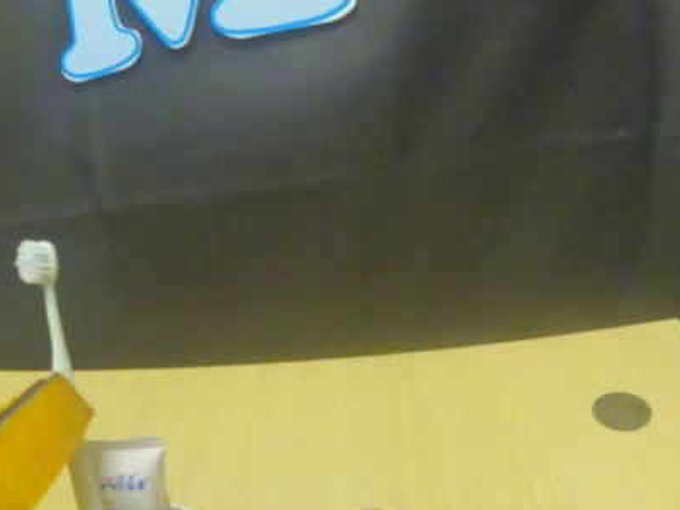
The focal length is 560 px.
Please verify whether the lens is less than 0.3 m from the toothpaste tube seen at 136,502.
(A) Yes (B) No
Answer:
A
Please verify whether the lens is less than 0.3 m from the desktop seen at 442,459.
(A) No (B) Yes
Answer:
A
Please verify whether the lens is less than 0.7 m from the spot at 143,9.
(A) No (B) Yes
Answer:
B
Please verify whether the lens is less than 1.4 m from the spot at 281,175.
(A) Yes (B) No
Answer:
A
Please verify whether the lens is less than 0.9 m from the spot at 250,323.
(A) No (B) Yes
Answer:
B
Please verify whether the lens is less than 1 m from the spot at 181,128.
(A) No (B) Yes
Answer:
B
